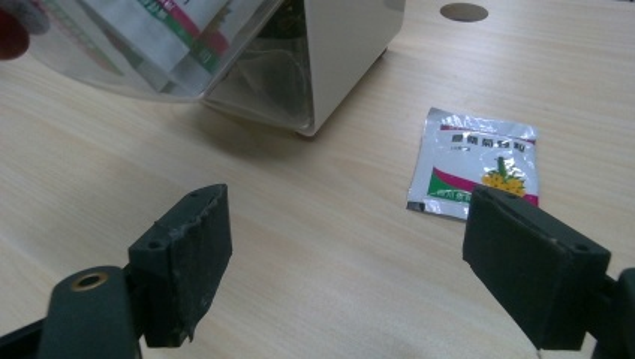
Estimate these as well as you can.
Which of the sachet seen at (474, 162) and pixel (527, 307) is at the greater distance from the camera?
sachet seen at (474, 162)
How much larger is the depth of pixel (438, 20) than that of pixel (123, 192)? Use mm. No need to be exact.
128
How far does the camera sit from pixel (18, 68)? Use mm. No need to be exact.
326
